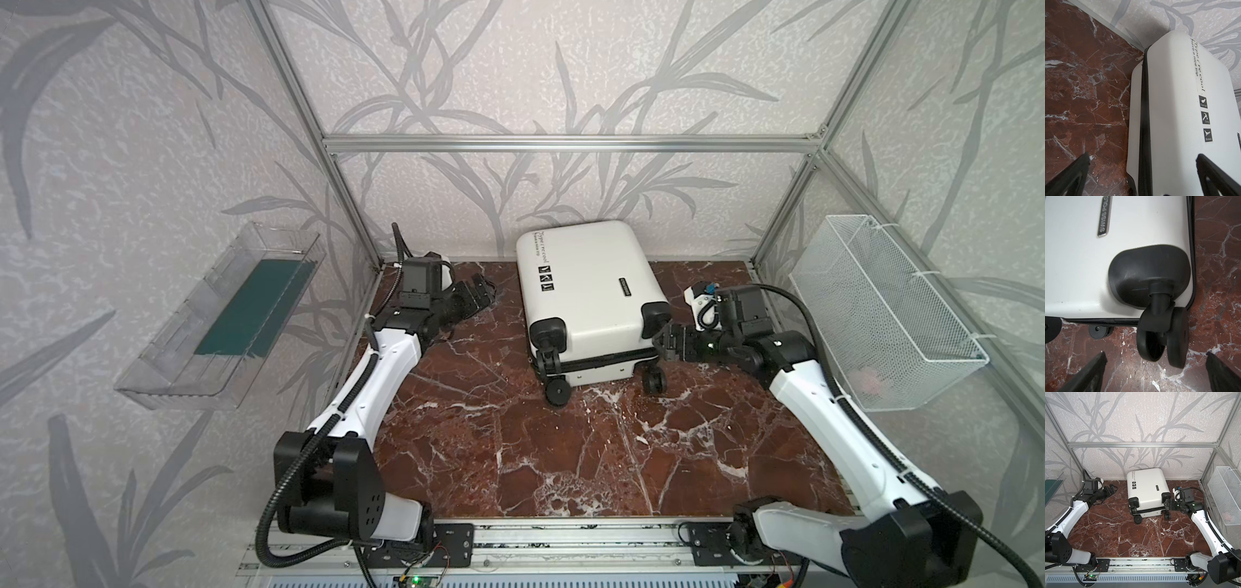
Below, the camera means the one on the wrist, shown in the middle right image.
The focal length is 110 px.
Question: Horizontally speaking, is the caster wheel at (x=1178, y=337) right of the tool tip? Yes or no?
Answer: Yes

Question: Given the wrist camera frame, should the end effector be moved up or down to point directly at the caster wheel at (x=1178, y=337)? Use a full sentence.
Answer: For the fingers to point right at the caster wheel at (x=1178, y=337), the wrist-cam view says move up.

